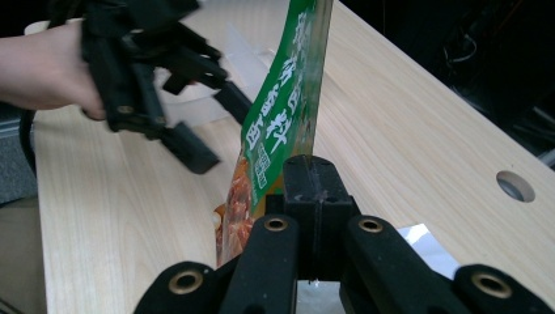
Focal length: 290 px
depth from camera for the pouch seen at <282, 131>

15.6 centimetres

Hey, which is nearer the camera, the surface at <462, 47> or the surface at <72, 246>?

The surface at <72, 246>

The surface at <55, 136> is how far from the camera?

32.2 centimetres

please estimate depth for the surface at <237, 195>

18.6 centimetres

If I drew a straight line from the surface at <72, 246> to the surface at <237, 195>, how long would it be?

17.9 centimetres

i need the depth for the surface at <355, 76>

48.1 centimetres

What's nearer the camera in this picture, the surface at <249, 276> or the surface at <419, 83>?

The surface at <249, 276>

